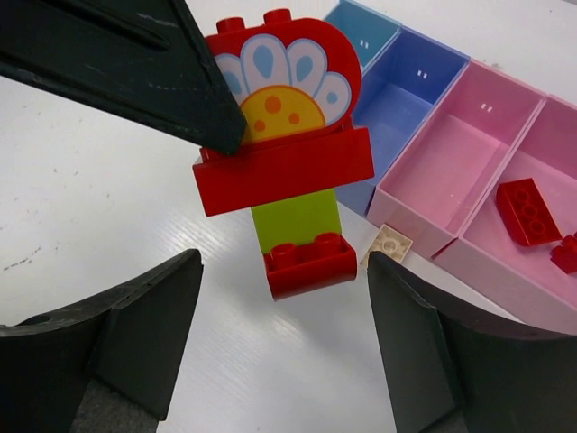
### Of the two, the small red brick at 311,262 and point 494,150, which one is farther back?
point 494,150

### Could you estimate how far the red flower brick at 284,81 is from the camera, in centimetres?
around 11.7 cm

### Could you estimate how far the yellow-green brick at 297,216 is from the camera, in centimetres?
around 13.4 cm

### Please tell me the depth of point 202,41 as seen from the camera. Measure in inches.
around 4.1 in

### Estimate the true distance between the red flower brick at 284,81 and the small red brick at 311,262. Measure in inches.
around 2.5 in

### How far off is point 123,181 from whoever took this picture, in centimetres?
around 38.8 cm

